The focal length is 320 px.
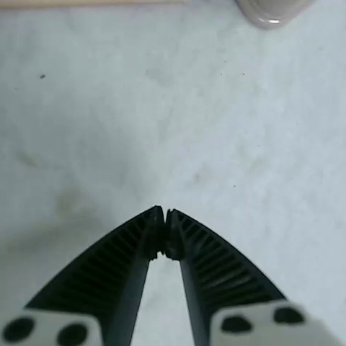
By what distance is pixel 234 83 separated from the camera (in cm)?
18.3

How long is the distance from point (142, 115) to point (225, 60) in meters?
0.06

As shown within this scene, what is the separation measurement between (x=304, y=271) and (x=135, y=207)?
119 millimetres

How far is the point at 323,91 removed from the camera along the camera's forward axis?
208 mm

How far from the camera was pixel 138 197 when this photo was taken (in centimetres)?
16.2

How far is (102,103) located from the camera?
0.16 metres

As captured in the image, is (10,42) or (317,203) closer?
(10,42)

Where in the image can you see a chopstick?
(58, 4)

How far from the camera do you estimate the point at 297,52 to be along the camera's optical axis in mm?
201

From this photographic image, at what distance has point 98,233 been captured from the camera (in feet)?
0.51

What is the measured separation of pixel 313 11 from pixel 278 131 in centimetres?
8.6

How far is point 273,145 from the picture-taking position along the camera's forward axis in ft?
0.63

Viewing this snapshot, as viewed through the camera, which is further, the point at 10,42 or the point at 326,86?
the point at 326,86

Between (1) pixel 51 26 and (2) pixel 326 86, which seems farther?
(2) pixel 326 86

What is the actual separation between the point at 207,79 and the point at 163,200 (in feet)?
0.23

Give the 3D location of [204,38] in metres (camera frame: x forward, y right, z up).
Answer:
(0.177, 0.017, 0.073)

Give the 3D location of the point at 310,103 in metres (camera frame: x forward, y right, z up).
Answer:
(0.204, 0.088, 0.044)

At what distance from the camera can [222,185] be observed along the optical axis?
17.9 centimetres
